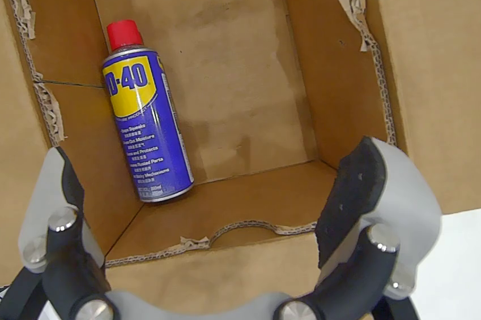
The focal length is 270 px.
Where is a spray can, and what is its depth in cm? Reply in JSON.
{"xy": [147, 123], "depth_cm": 27.4}
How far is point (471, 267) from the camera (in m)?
0.335
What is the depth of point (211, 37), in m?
0.318
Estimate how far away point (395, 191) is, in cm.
7.5
